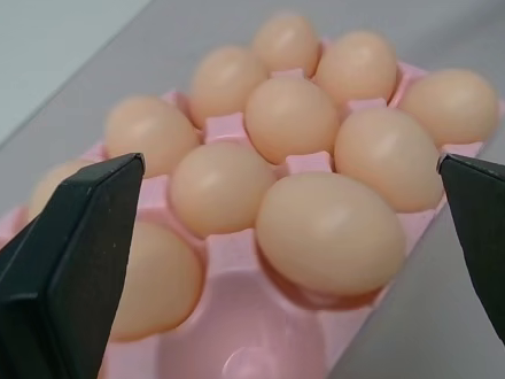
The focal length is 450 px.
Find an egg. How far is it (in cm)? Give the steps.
Position in the image: (329, 236)
Edges: (262, 205), (400, 265)
Span in the image = √((400 − 262)² + (265 − 205)²) = 150 px
Physical span ≈ 4.8 cm
Depth = focal length × physical span / span in the image = 450 × 4.8 / 150 = 14.4 cm
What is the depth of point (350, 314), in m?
0.14
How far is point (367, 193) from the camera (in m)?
0.15
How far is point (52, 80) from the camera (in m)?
0.31
